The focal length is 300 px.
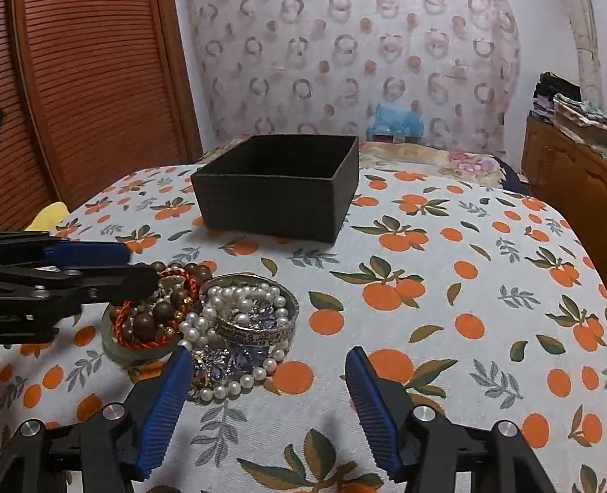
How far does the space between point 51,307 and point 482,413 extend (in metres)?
0.20

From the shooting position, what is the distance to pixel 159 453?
0.06 metres

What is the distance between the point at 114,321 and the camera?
0.17m

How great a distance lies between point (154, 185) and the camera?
16.33 inches

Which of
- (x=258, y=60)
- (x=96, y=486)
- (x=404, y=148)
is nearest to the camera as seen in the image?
(x=96, y=486)

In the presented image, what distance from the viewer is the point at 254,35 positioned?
5.831ft

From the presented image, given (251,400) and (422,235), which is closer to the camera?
(251,400)

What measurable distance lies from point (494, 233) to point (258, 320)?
0.23 meters

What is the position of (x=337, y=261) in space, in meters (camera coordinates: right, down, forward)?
(0.026, 0.011, 0.230)

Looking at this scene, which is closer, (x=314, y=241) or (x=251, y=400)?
(x=251, y=400)

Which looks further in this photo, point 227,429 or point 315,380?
point 315,380

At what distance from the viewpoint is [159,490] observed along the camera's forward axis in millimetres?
95

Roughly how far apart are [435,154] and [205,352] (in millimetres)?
1409

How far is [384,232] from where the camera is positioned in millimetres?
259

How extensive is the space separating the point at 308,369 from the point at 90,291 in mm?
118

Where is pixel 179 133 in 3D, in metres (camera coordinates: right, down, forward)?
(-0.582, -0.563, 1.311)

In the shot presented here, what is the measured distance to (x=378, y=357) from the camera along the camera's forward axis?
158 millimetres

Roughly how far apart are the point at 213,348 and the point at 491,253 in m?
0.23

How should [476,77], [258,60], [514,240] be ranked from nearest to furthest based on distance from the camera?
[514,240], [476,77], [258,60]

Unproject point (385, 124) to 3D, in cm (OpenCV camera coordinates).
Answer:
(57.4, -83.7, 190.8)

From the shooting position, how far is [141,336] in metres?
0.15

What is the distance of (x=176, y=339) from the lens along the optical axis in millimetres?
157

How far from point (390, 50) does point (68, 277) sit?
2175 mm
